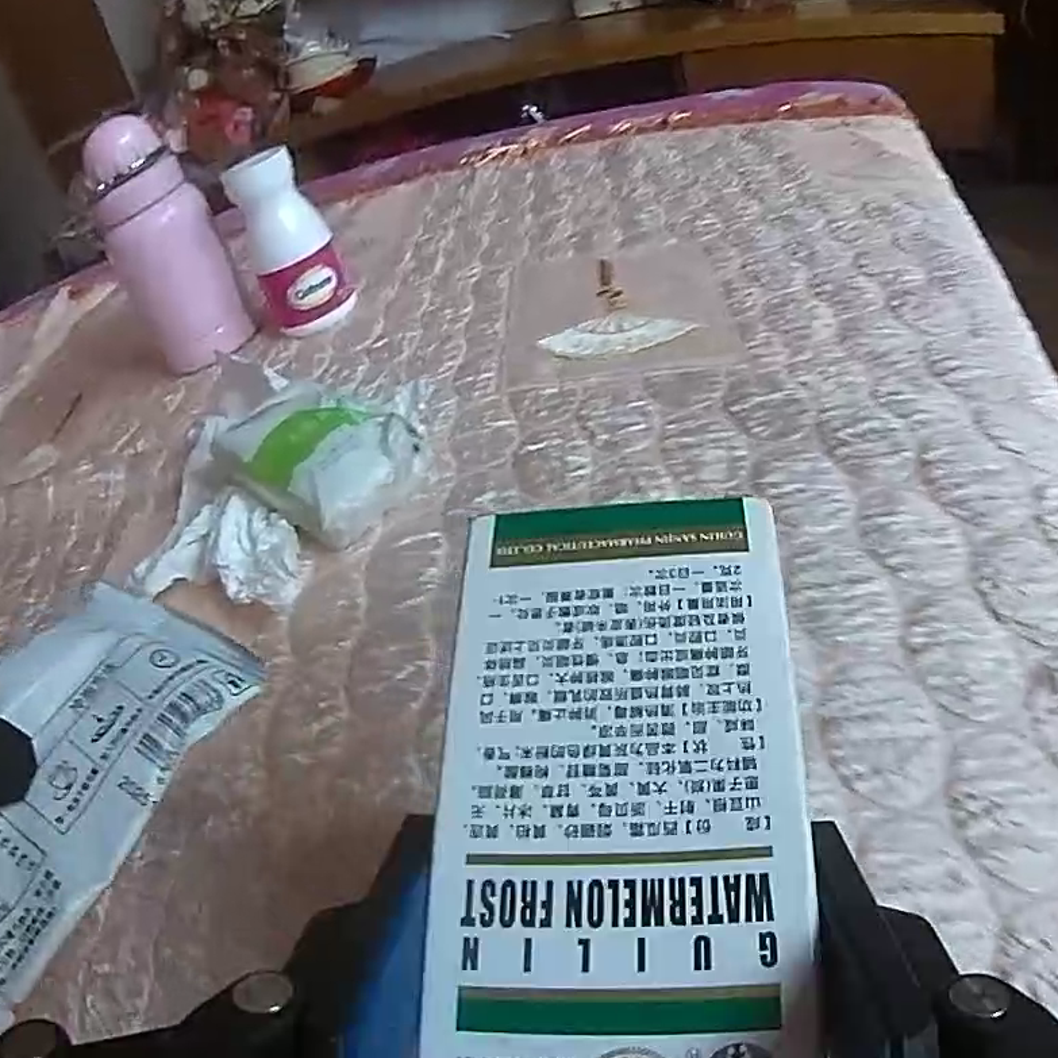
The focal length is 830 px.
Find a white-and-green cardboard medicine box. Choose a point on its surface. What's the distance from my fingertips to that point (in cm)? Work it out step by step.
Where the fingertips would meet: pixel (616, 842), depth ≈ 12.9 cm
White-and-green cardboard medicine box: pixel (624, 812), depth ≈ 10.3 cm
Forward = object depth − fingertip depth = 10.3 − 12.9 = -2.6 cm
Right of the fingertips ≈ 0.1 cm
Down from the fingertips ≈ -1.1 cm
Total distance = √(forward² + right² + down²) = √((-2.6)² + 0.1² + (-1.1)²) = 2.8 cm
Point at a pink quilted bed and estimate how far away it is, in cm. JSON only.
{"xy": [935, 472], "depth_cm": 25.3}
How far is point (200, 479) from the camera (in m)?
0.334
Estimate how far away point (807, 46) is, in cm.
107.8
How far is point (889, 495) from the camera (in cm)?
25.3
